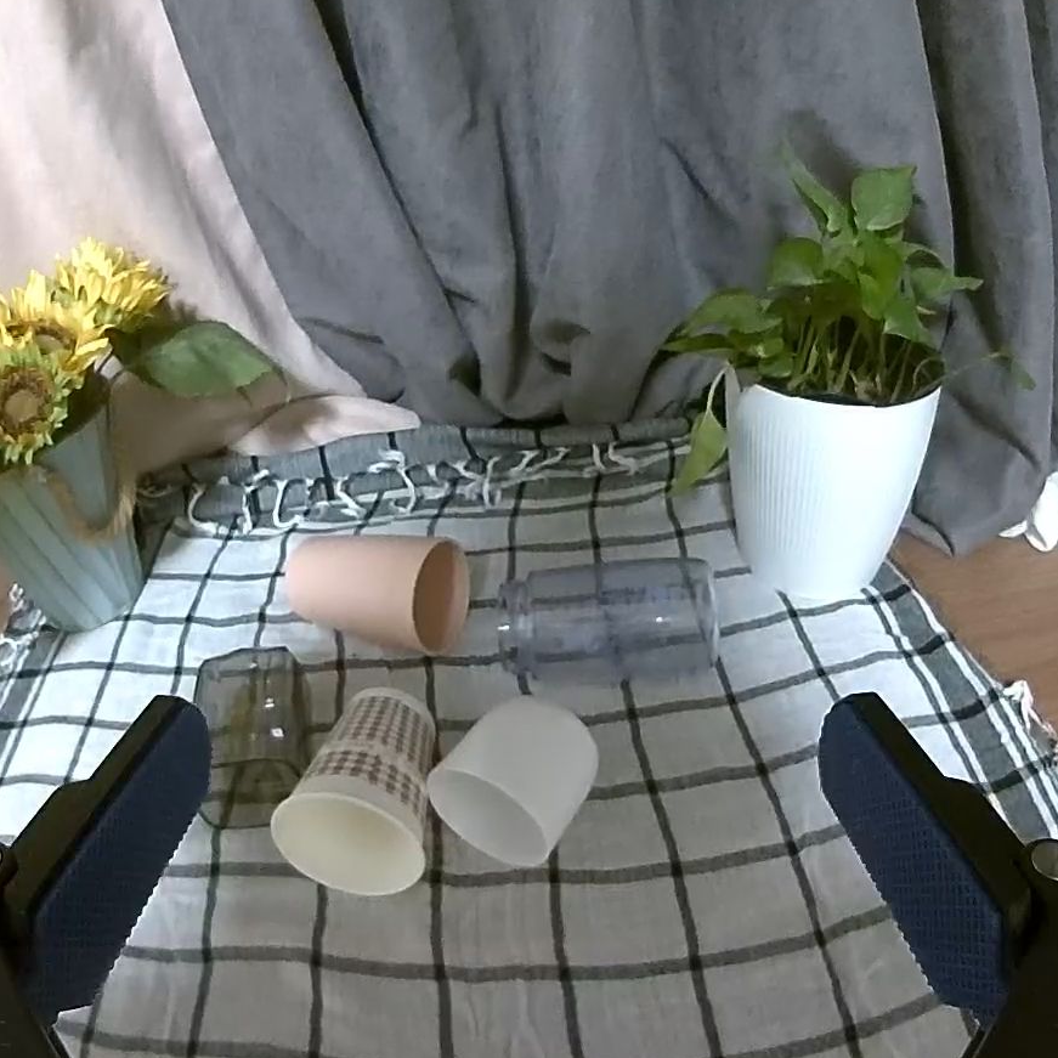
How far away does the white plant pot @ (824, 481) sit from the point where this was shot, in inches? Roughly 16.1 in from the viewpoint.
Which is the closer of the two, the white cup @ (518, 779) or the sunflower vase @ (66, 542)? Looks like the white cup.
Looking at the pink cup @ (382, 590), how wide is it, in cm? That'd be about 6.8 cm.
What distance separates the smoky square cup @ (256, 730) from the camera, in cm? The smoky square cup @ (256, 730) sits about 38.9 cm away.
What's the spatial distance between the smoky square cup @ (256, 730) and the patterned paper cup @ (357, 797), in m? Straight line: 0.122 m.
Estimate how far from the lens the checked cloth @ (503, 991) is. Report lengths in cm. 27.4 cm, roughly.
